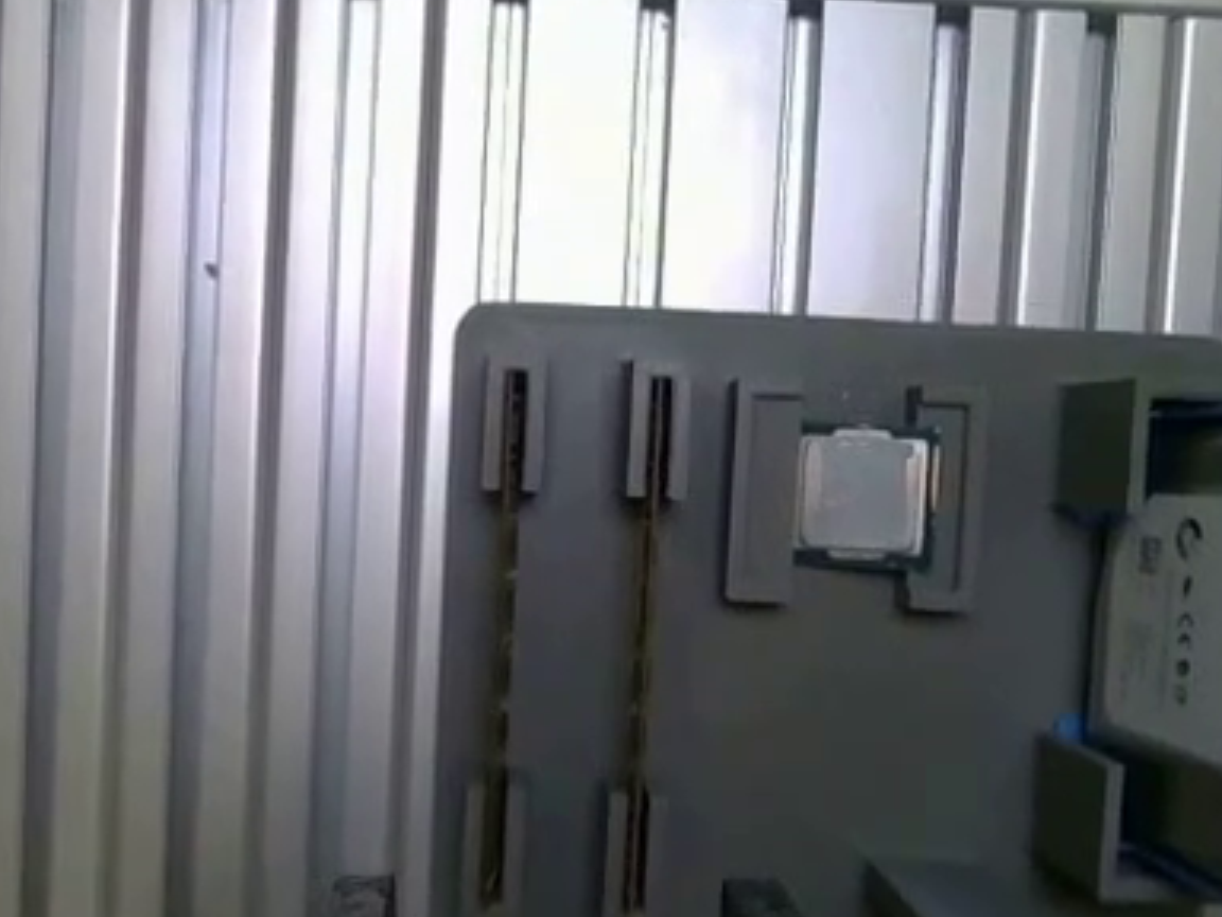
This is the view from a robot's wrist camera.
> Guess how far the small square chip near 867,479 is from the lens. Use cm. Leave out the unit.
32.2
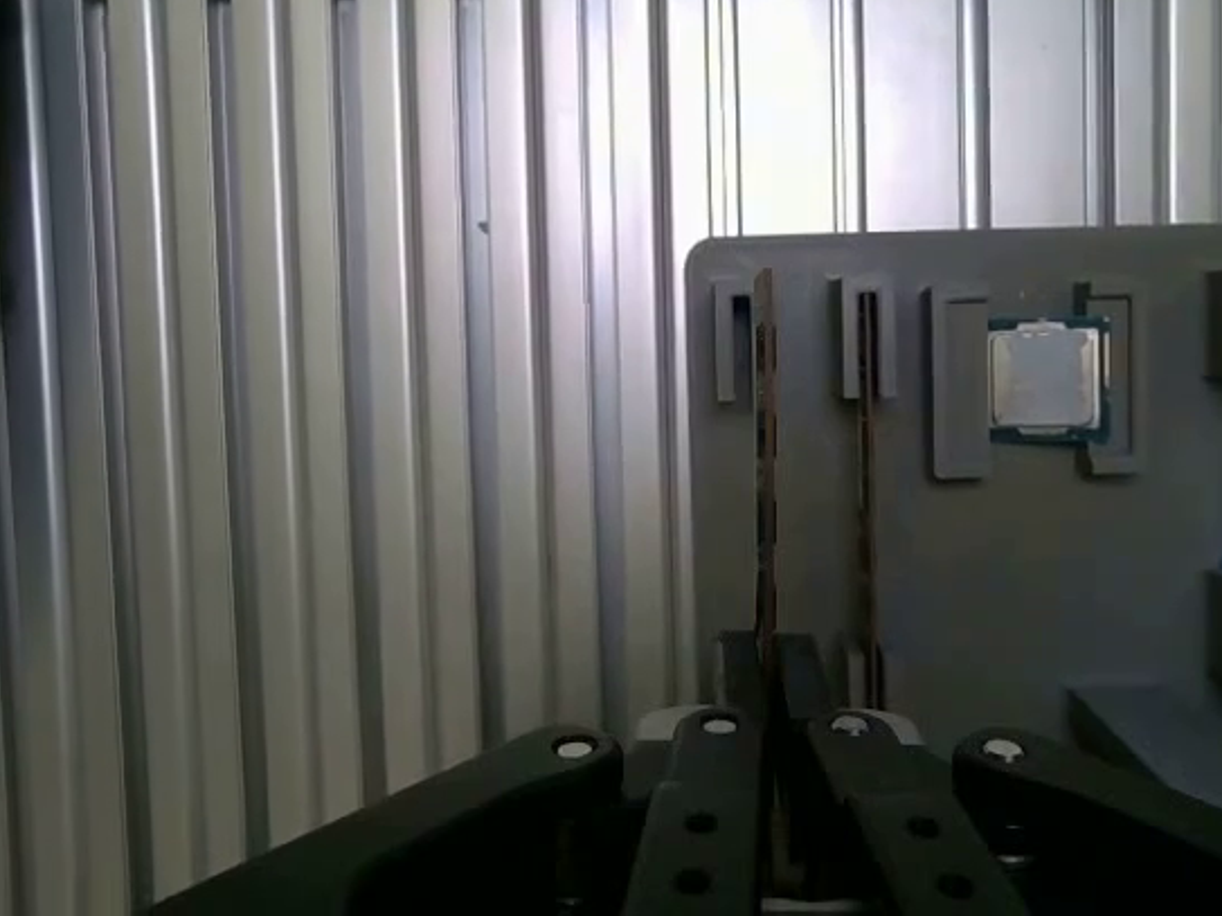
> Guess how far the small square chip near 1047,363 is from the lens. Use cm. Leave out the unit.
26.3
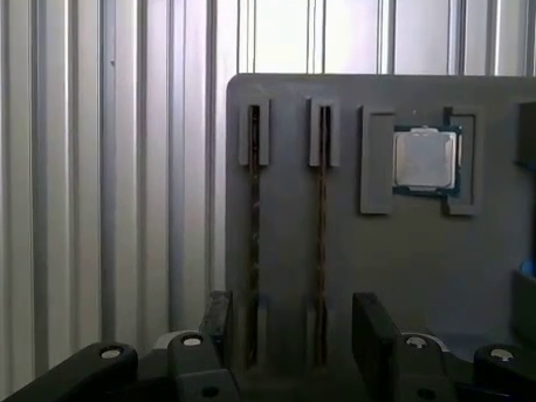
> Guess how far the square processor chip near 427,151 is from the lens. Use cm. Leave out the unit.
24.5
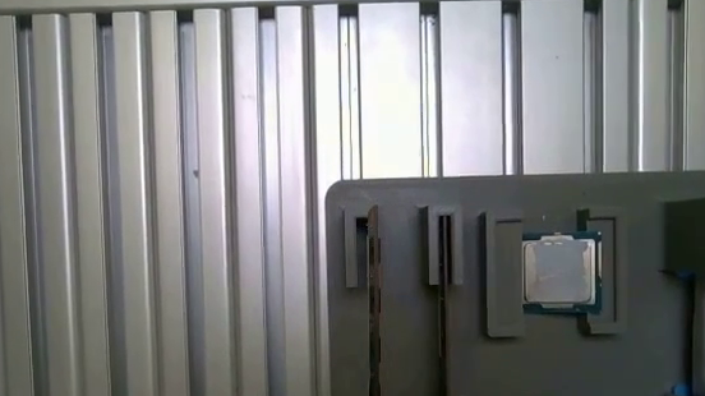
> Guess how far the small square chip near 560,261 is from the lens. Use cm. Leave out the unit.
23.0
